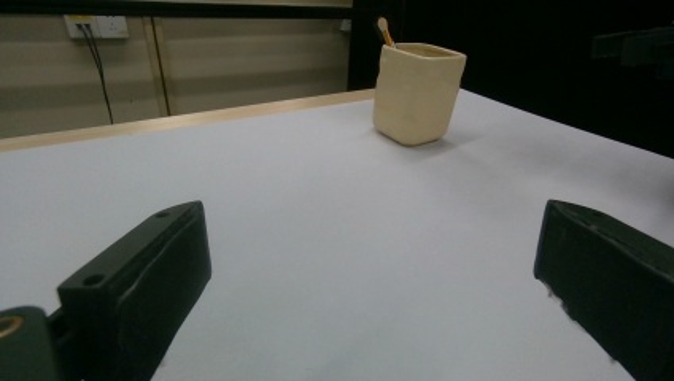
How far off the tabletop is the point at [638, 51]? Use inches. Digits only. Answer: 5.7
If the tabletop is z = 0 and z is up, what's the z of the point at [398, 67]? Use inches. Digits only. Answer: 3.7
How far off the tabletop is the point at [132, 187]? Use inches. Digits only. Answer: 0.0
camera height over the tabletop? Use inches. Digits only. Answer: 7.0
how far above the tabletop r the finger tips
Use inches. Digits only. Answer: 4.4
